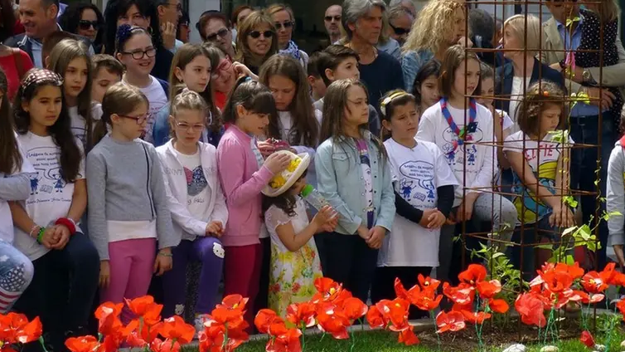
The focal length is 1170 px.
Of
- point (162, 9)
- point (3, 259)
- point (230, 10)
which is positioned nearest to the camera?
point (3, 259)

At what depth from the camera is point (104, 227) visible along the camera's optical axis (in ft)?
20.5

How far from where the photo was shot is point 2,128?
19.3 feet

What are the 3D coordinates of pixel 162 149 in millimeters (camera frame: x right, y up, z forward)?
(-854, 154, 6649)

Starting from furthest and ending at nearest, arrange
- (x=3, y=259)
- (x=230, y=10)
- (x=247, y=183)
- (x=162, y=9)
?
(x=230, y=10) > (x=162, y=9) > (x=247, y=183) > (x=3, y=259)

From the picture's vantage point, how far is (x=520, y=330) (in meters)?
6.45

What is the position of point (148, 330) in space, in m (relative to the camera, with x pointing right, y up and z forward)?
(-0.66, -0.62, 4.70)

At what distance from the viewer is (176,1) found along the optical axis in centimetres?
868

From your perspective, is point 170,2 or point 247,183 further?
point 170,2

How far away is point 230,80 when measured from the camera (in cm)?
760

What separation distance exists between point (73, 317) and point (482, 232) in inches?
97.9

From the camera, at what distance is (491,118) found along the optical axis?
309 inches

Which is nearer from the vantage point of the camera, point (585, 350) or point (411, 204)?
point (585, 350)

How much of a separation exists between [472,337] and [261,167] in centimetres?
153

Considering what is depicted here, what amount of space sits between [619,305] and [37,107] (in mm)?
3116

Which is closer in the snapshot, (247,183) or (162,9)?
(247,183)

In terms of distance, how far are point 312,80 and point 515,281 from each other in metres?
2.15

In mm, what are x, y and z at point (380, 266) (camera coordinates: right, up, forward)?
(427, -574, 7384)

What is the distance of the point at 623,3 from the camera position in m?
12.3

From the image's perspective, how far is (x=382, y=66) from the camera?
27.4 feet

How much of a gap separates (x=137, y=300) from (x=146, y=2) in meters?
3.85

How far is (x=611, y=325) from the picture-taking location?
6027 mm

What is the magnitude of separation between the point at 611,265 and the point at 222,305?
6.84 ft
